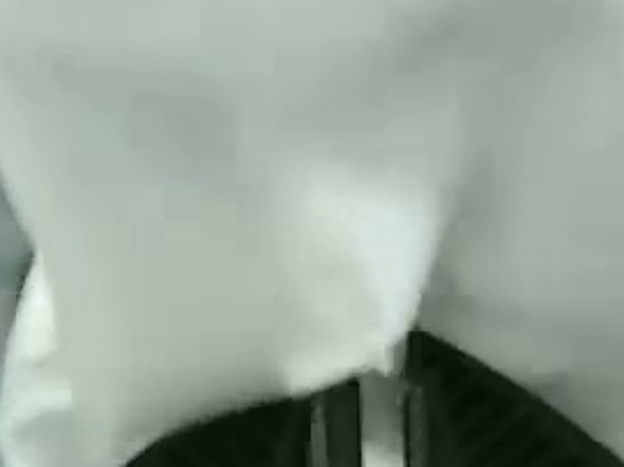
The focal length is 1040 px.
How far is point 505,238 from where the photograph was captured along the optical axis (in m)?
0.114

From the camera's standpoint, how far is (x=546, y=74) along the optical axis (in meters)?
0.100

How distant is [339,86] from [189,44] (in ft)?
0.048

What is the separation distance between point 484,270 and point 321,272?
0.062 ft

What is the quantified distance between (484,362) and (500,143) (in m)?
0.033

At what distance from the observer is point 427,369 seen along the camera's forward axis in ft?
0.393

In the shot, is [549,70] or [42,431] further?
[42,431]

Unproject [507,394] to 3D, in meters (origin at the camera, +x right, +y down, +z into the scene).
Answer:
(0.022, 0.018, 0.115)

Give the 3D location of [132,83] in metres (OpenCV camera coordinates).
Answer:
(-0.016, -0.014, 0.097)

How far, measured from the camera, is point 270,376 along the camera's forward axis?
12.1 cm

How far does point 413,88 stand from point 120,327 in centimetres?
4.2

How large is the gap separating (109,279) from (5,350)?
22 millimetres

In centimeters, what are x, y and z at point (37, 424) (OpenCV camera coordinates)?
(-3.2, 2.2, 12.8)

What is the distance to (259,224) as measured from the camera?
0.357ft

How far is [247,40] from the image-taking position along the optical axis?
0.311 feet

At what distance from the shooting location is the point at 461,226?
4.41 inches

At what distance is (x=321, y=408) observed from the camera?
0.393ft

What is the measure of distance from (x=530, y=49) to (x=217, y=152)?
0.032 metres

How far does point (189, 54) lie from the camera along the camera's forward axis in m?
0.095
